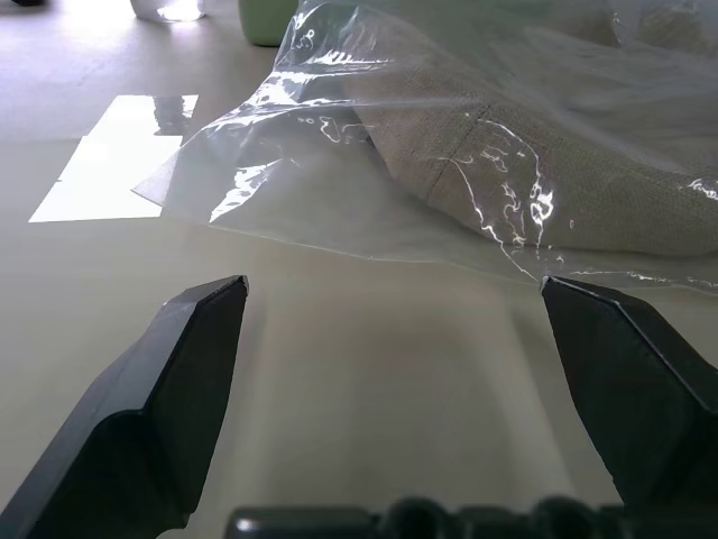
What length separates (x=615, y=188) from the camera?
0.116 metres

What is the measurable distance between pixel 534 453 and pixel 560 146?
0.252 ft

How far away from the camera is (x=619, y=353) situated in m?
0.074

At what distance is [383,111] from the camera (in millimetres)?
134

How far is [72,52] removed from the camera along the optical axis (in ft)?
0.944

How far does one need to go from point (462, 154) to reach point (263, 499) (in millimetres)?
98

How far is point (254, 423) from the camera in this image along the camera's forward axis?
3.97 inches

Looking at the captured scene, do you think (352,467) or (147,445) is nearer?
(147,445)

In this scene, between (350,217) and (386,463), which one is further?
(350,217)

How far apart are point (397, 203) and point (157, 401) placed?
0.325 feet

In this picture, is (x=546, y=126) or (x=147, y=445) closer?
(x=147, y=445)

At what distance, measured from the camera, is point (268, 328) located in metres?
0.118

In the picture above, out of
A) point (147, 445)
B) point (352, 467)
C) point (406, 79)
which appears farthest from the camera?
point (406, 79)

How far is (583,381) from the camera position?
0.276ft

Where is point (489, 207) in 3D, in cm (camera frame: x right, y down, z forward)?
(3.7, -1.8, 12.6)

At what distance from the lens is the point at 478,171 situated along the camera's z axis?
0.123m

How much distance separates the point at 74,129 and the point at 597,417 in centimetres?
23.2

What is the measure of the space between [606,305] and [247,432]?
7.8 centimetres

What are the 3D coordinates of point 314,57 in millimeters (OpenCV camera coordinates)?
(-15, -73, 152)

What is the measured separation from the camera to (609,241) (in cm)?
12.3

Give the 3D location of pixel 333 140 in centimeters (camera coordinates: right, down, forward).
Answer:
(-0.8, -4.3, 14.6)

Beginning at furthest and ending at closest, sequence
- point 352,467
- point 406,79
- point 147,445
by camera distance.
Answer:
point 406,79 > point 352,467 > point 147,445
